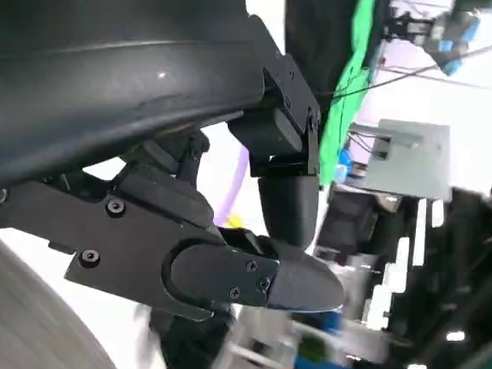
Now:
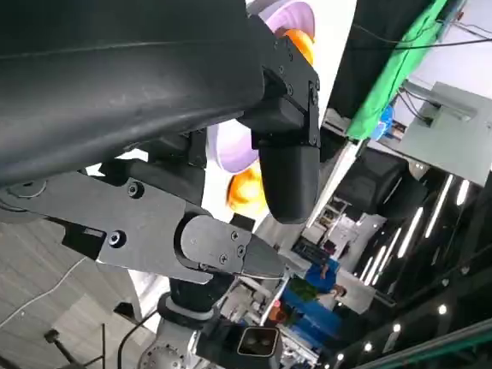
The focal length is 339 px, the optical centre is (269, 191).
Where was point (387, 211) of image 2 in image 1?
[374, 248]
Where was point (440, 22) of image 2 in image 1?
[366, 69]
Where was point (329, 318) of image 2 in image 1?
out of view
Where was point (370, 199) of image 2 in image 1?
[353, 240]
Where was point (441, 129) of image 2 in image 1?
[396, 159]
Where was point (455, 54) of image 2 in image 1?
[389, 93]
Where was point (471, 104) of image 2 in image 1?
[416, 132]
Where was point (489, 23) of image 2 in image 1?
[408, 62]
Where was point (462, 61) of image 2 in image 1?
[397, 97]
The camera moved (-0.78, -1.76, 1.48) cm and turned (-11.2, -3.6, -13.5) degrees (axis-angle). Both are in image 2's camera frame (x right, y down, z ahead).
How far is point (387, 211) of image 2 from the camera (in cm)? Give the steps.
Same point in image 1: (374, 248)
Lens distortion: small
With the camera's turn undone = (374, 248) rotated by (11.2, 3.6, 13.5) degrees = (387, 208)
Parallax in y = 208 - 211 = -3 px, too small to triangulate
Depth ≈ 229.6 cm
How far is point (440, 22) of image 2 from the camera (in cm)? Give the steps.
Same point in image 1: (366, 69)
Lens distortion: small
With the camera's turn undone = (366, 69) rotated by (11.2, 3.6, 13.5) degrees = (437, 17)
Parallax in y = 17 - 22 = -5 px, too small to triangulate
Depth ≈ 107.7 cm
